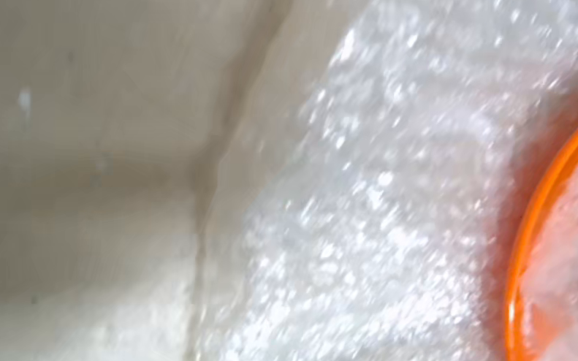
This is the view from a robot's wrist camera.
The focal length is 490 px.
Between the surface at [61, 199] and the surface at [386, 131], the greater distance from the camera belongs to the surface at [386, 131].
The distance from the camera to the surface at [326, 142] is six inches.
The surface at [123, 181] has a depth from the camera of five inches.
The surface at [287, 72] has a depth from the camera of six inches.
Given the surface at [93, 180] and the surface at [381, 169], the farther one from the lens is the surface at [381, 169].
The surface at [386, 131] and the surface at [61, 199] sit about four inches from each other.
